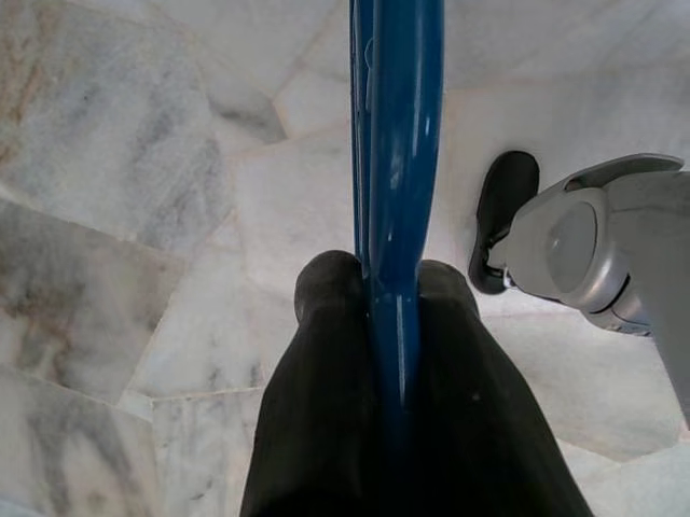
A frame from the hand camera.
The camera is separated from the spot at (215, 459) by 772 millimetres.
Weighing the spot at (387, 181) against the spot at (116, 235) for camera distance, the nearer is the spot at (387, 181).
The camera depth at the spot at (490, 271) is 590 millimetres.
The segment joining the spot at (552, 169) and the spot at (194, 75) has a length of 509 millimetres.
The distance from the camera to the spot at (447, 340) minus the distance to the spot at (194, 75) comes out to -543 millimetres.
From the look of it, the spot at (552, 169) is 577 millimetres from the camera.
